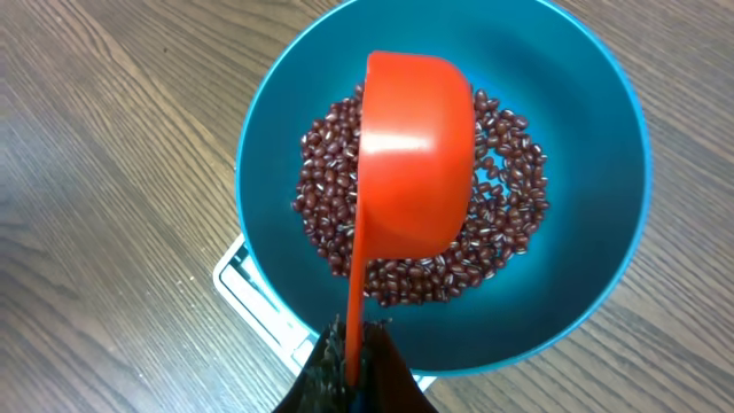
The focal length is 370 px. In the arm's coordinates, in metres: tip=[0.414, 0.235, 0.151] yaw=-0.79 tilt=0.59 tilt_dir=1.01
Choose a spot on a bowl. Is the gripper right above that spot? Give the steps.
Bowl: at (529, 55)
Where the gripper would land: (393, 299)
Gap right in the picture ≈ 0.067 m
Gap up in the picture ≈ 0.116 m
Picture right, in the arm's axes = (cos(yaw), sin(yaw)) = (cos(-0.79), sin(-0.79)) = (0.704, -0.710)
Picture up, in the arm's axes = (-sin(yaw), cos(yaw)) = (0.710, 0.704)
Move = gap right * picture right + gap up * picture up = 0.067 * (0.704, -0.710) + 0.116 * (0.710, 0.704) = (0.130, 0.034) m
Goal = tip + move = (0.414, 0.235) + (0.130, 0.034) = (0.544, 0.269) m
Distance to move = sqrt(0.130^2 + 0.034^2) = 0.134 m
Lined up (within 0.02 m)? 0.134 >= 0.02, so no
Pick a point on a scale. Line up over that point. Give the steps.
Scale: at (243, 288)
Where the gripper would land: (393, 299)
Gap right in the picture ≈ -0.105 m
Gap up in the picture ≈ 0.000 m
Picture right, in the arm's axes = (cos(yaw), sin(yaw)) = (cos(-0.79), sin(-0.79)) = (0.704, -0.710)
Picture up, in the arm's axes = (-sin(yaw), cos(yaw)) = (0.710, 0.704)
Move = gap right * picture right + gap up * picture up = -0.105 * (0.704, -0.710) + 0.000 * (0.710, 0.704) = (-0.074, 0.075) m
Goal = tip + move = (0.414, 0.235) + (-0.074, 0.075) = (0.340, 0.310) m
Distance to move = sqrt((-0.074)^2 + 0.075^2) = 0.105 m
Lined up before the move (within 0.02 m)? 0.105 >= 0.02, so no
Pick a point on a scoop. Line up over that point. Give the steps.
Scoop: at (416, 141)
Where the gripper would land: (393, 299)
Gap right in the picture ≈ 0.014 m
Gap up in the picture ≈ 0.050 m
Picture right, in the arm's axes = (cos(yaw), sin(yaw)) = (cos(-0.79), sin(-0.79)) = (0.704, -0.710)
Picture up, in the arm's axes = (-sin(yaw), cos(yaw)) = (0.710, 0.704)
Move = gap right * picture right + gap up * picture up = 0.014 * (0.704, -0.710) + 0.050 * (0.710, 0.704) = (0.045, 0.025) m
Goal = tip + move = (0.414, 0.235) + (0.045, 0.025) = (0.459, 0.260) m
Distance to move = sqrt(0.045^2 + 0.025^2) = 0.051 m
Lined up before the move (within 0.02 m)? 0.051 >= 0.02, so no
